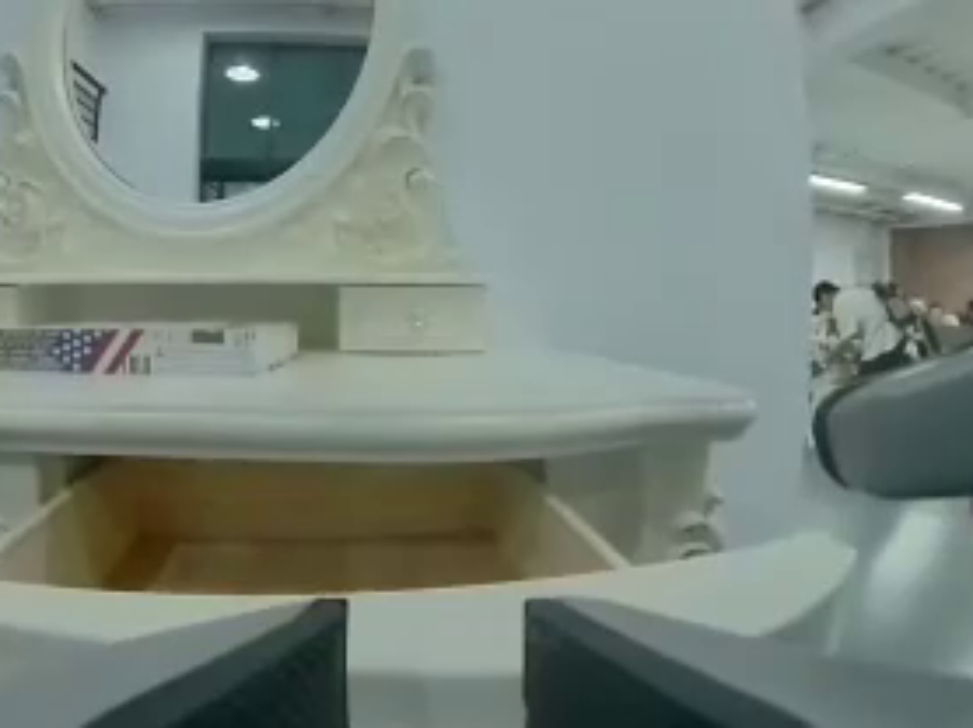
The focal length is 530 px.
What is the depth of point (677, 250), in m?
0.816
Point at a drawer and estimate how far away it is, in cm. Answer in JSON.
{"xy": [379, 316], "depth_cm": 58.7}
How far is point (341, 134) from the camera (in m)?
0.675
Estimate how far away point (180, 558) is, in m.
0.375
